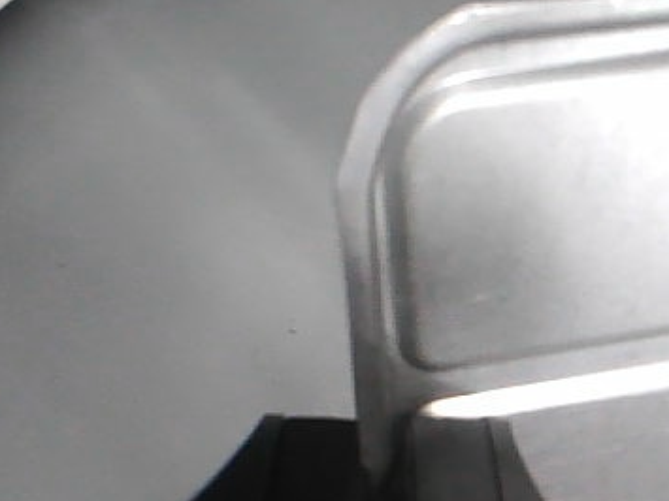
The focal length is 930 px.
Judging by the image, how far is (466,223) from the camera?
4.56 inches

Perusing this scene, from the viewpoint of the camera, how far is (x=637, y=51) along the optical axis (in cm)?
11.4

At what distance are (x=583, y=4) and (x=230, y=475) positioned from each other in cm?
6.7

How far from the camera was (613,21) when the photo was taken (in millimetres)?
112

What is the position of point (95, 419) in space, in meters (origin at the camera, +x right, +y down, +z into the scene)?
(-0.252, 0.178, 0.985)

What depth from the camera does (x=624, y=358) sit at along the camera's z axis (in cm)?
12.5

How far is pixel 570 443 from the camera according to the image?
127 millimetres

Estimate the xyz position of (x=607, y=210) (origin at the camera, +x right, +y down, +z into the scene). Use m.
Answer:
(0.035, -0.005, 0.118)

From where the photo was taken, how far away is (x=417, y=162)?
114mm

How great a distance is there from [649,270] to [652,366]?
14mm

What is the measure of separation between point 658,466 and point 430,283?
0.046 metres

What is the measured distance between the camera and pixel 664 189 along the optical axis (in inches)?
4.66

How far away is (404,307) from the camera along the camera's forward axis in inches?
4.63

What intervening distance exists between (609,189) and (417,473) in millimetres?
45

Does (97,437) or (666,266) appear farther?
(97,437)

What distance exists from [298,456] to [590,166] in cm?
5.1

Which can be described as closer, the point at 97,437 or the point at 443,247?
the point at 443,247

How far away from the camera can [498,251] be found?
117 mm

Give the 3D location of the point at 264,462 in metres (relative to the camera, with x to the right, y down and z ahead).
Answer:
(-0.008, 0.023, 0.101)

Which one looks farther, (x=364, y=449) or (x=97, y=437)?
(x=97, y=437)
